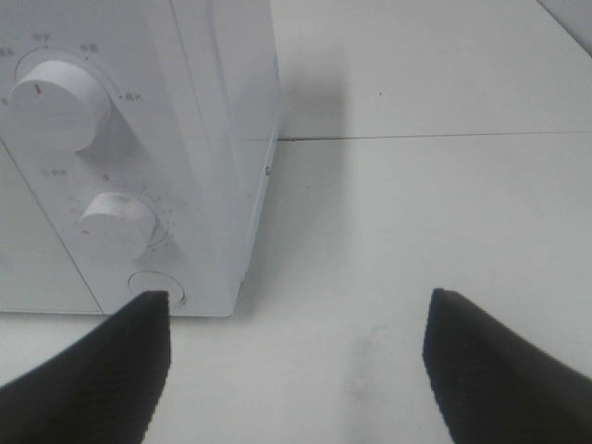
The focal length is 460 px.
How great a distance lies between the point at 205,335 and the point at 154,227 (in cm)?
10.4

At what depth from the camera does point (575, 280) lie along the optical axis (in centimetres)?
33.8

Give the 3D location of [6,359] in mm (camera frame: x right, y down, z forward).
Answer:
(-197, 106, 319)

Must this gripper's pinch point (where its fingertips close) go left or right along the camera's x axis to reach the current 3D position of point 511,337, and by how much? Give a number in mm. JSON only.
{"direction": "right", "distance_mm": 43}

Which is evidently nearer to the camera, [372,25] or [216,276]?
[216,276]

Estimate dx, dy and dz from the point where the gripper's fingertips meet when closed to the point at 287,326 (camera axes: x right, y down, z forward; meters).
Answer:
(-0.006, 0.053, 0.202)

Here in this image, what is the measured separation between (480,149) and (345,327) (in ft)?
0.865

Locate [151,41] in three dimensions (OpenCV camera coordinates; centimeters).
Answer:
(-6.0, -6.8, 19.2)

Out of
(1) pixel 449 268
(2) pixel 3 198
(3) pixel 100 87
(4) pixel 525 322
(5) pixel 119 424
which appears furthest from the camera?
(1) pixel 449 268

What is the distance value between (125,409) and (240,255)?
23.4cm

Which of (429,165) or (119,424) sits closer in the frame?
(119,424)

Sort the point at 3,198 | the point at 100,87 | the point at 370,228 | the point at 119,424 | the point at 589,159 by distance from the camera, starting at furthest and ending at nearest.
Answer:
the point at 589,159
the point at 370,228
the point at 3,198
the point at 100,87
the point at 119,424

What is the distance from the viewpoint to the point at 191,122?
0.232 m

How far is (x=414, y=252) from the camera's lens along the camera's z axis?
37.0 centimetres

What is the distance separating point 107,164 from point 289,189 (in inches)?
9.03

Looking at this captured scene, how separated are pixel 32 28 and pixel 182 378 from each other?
8.46 inches

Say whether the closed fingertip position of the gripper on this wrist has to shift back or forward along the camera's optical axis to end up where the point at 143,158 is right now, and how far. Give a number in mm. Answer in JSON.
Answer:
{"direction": "forward", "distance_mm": 110}

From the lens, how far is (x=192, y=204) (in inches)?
9.79

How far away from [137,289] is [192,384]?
0.228ft

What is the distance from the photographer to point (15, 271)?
11.85 inches

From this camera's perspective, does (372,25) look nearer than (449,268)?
No

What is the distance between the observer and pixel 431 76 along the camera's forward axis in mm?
608

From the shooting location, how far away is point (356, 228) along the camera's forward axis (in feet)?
1.300

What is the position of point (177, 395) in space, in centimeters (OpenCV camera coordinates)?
(-7.3, 11.8, 28.8)

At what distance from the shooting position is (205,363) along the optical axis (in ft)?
0.998

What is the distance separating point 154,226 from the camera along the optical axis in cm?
25.7

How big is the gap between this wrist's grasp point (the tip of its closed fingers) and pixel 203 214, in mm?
144
